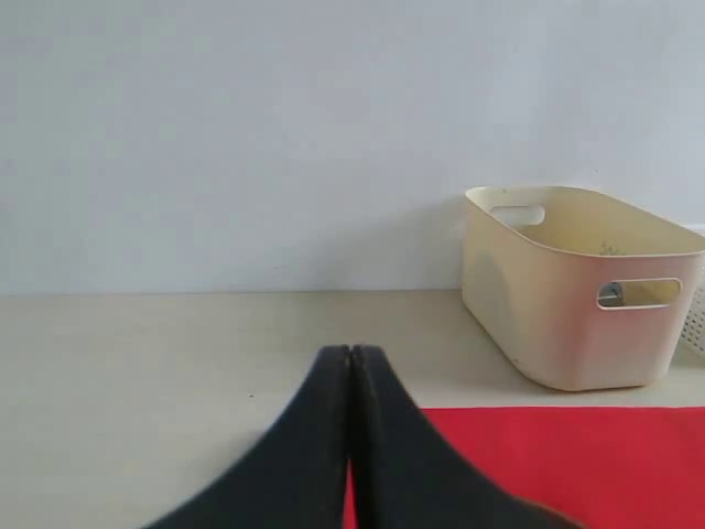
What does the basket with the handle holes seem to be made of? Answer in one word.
Plastic
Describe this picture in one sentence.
A cream-coloured basket with handle holes stands on a pale surface against a plain light wall, with a flat red area and dark gripper fingers in the foreground.
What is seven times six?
Forty-two
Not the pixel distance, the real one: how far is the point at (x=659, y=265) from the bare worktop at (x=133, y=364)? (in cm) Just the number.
49.2
